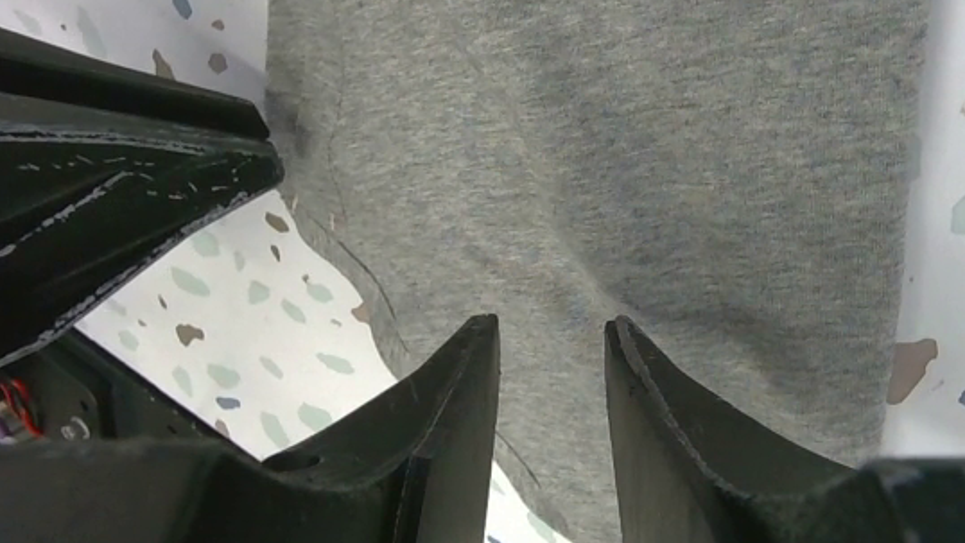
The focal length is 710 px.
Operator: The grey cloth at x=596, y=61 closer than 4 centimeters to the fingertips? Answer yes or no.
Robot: no
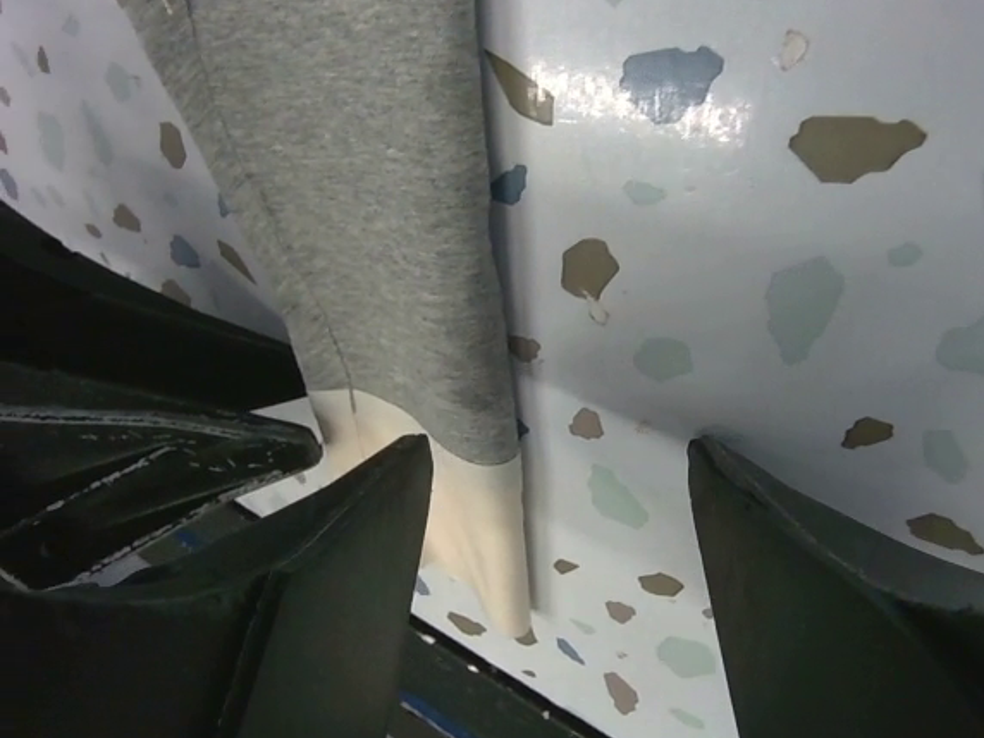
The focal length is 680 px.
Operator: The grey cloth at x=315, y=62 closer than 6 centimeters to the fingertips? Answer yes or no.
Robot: no
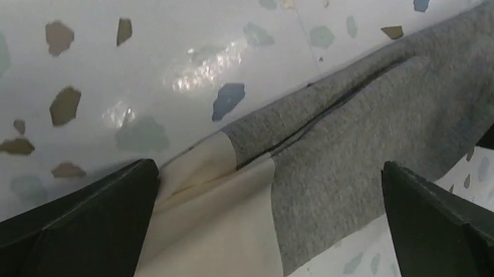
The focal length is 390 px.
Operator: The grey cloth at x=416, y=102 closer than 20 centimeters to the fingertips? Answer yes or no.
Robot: yes
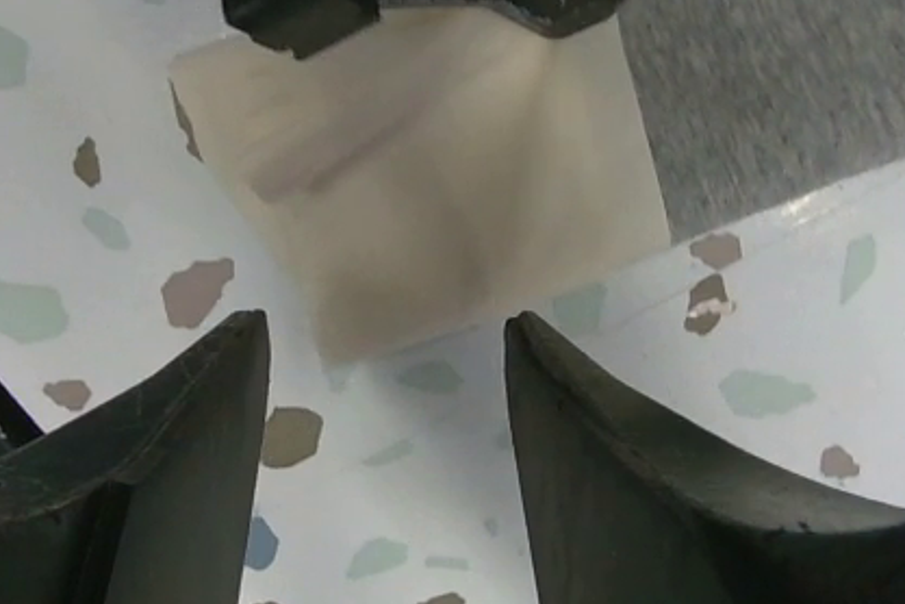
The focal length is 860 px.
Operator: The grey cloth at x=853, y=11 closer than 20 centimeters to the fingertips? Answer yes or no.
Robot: yes
